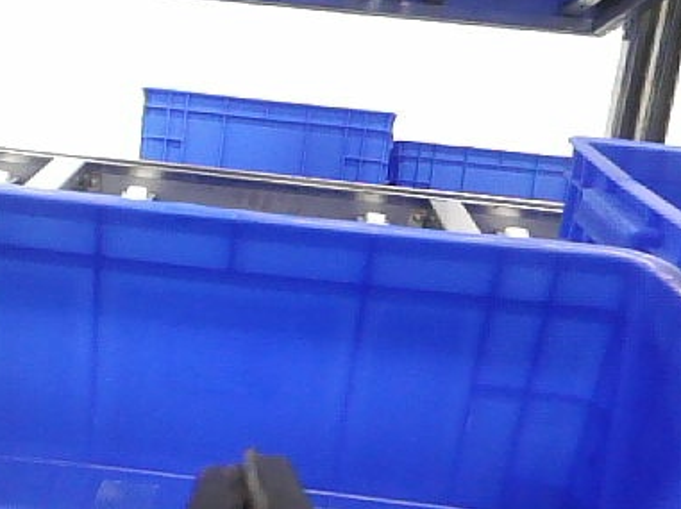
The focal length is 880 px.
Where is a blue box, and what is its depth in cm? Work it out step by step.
Position in the image: (195, 129)
Edge pixels: (143, 123), (391, 149)
Size in the image = √((391 - 143)² + (149 - 123)²) = 249 px
Physical size ≈ 42.4 cm
Distance from the camera = focal length × physical size / size in the image = 880 × 42.4 / 249 = 149.8 cm
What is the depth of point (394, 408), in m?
0.48
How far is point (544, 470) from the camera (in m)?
0.48
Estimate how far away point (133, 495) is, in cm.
48.4
